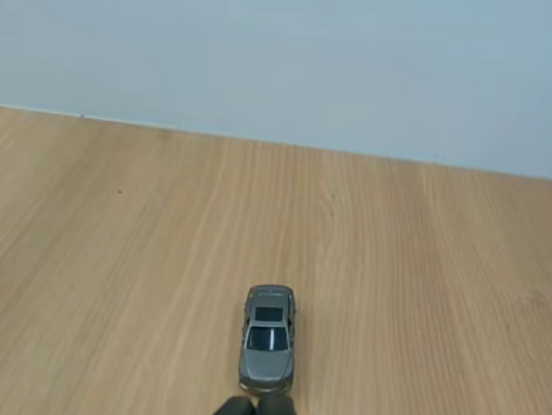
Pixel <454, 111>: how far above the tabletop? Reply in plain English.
Measured up from the tabletop, pixel <454, 111> is at 0.044 m.
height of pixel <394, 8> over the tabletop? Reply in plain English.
Measured up from the tabletop, pixel <394, 8> is at 0.113 m.
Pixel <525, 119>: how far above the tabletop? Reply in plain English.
Measured up from the tabletop, pixel <525, 119> is at 0.047 m.
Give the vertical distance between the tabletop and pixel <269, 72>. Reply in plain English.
Relative to the tabletop, the height of pixel <269, 72> is 0.053 m.
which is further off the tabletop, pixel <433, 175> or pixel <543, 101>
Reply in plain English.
The one that's higher is pixel <543, 101>.
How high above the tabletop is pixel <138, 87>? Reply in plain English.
Pixel <138, 87> is 0.027 m above the tabletop.
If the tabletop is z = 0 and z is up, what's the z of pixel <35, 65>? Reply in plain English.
Measured up from the tabletop, pixel <35, 65> is at 0.033 m.
